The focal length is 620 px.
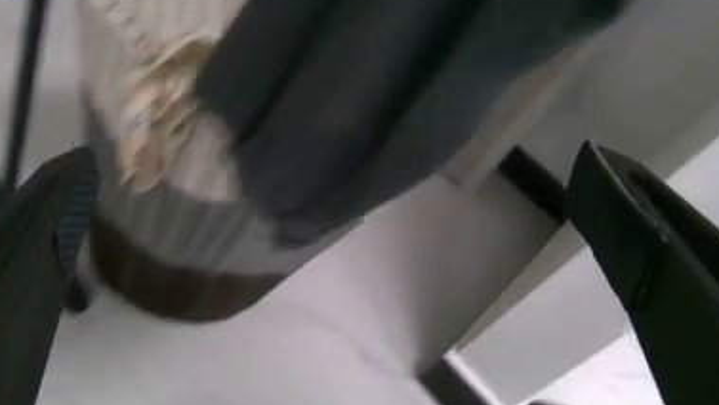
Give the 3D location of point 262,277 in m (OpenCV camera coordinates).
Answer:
(-0.147, 0.113, 0.929)

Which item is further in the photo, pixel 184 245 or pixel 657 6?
pixel 657 6

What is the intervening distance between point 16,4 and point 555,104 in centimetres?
128.2

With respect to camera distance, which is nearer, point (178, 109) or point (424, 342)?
point (178, 109)

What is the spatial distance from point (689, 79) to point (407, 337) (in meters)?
0.85

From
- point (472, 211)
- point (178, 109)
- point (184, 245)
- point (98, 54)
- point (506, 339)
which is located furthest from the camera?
point (472, 211)

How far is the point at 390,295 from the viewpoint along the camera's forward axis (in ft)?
4.07

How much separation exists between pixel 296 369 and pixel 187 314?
204 millimetres

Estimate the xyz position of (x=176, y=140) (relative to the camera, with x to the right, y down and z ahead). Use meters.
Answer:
(-0.199, -0.067, 0.656)

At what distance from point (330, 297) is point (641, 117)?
867 mm

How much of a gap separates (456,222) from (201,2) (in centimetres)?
85.6

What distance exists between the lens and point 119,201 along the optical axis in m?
0.78

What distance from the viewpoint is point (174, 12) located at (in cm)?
86.9

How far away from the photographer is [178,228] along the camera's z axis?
79.3cm

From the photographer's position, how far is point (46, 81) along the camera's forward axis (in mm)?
1156

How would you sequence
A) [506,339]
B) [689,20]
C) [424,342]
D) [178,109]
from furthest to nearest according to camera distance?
[689,20], [424,342], [506,339], [178,109]

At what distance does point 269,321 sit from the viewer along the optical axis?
106.4 centimetres

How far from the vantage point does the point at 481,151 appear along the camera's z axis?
1.55m

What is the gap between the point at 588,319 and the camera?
0.91 meters

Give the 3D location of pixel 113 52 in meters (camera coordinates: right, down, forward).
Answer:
(-0.282, -0.172, 0.678)

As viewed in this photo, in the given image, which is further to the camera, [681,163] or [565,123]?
[565,123]

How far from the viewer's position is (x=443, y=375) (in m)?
1.10

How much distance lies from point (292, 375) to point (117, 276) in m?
0.33
